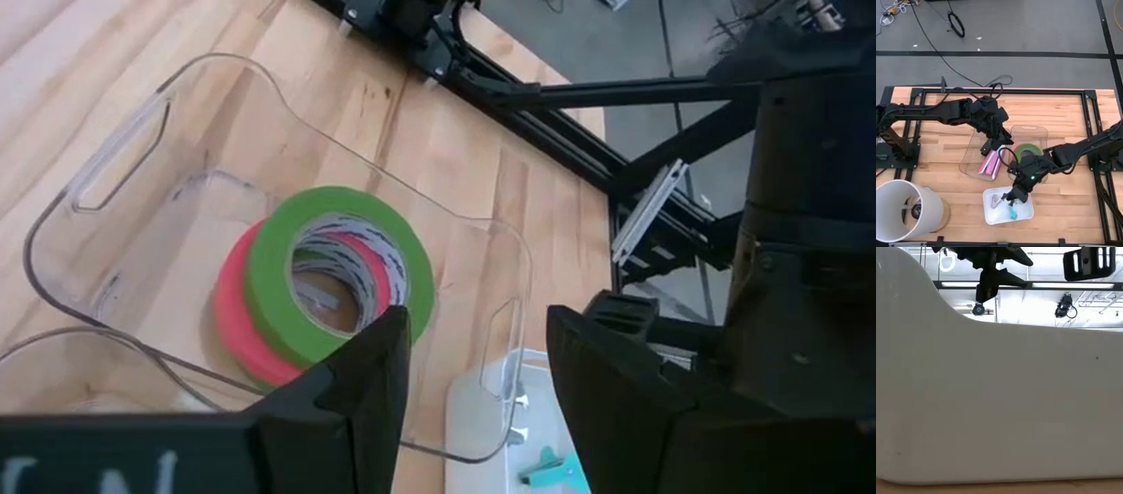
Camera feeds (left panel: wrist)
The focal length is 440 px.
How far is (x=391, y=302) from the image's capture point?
30.8 cm

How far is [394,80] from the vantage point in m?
0.48

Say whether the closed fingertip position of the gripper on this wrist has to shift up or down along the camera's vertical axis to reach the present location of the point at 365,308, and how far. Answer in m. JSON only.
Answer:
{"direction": "down", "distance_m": 0.023}

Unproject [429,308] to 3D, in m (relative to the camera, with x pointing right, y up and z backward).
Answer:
(-0.008, -0.039, -0.300)

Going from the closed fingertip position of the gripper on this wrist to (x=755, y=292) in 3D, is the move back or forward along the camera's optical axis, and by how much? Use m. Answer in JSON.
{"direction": "forward", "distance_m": 0.060}

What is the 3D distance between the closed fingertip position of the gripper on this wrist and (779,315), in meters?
0.13

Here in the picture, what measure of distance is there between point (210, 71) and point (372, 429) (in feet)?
1.27

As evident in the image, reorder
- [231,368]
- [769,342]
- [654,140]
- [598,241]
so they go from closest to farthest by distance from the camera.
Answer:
[769,342], [231,368], [598,241], [654,140]

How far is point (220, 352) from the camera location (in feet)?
0.96

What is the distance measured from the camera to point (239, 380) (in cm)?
29.4

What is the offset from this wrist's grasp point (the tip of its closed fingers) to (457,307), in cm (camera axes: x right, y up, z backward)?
(0.4, -3.3, -30.7)

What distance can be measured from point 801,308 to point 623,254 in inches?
17.52

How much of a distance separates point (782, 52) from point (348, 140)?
335mm

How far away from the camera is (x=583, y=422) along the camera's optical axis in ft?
0.28

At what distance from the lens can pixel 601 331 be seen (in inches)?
3.47

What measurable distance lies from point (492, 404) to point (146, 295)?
0.795ft

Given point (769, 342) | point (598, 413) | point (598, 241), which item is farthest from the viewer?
point (598, 241)

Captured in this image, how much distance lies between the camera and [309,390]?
2.57 inches

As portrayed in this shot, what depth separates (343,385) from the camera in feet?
0.22

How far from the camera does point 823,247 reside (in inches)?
6.03

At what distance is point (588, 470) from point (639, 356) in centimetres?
2.6

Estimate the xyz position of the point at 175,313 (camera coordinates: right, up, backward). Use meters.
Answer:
(-0.174, -0.041, -0.288)

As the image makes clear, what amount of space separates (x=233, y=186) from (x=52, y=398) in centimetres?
17.2

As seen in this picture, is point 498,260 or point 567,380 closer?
point 567,380

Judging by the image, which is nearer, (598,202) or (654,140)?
(598,202)

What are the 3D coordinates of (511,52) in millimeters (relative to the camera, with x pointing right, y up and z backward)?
(99, 281, -627)

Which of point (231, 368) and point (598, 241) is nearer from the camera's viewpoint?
point (231, 368)
